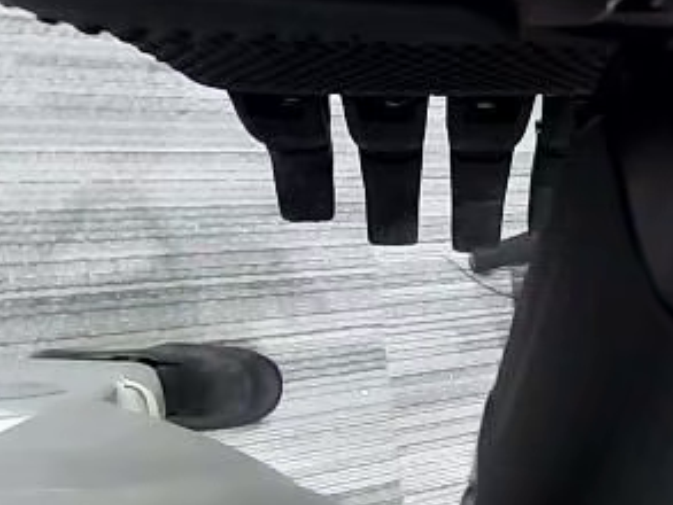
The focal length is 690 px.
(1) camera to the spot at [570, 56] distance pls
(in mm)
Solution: 68 mm.
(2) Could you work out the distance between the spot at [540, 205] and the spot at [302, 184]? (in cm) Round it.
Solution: 6 cm.
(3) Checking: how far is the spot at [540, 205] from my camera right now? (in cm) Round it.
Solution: 13 cm.
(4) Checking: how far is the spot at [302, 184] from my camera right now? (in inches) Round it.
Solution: 6 in.
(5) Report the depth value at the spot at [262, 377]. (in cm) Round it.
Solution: 55 cm.
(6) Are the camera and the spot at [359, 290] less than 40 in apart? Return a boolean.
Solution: True
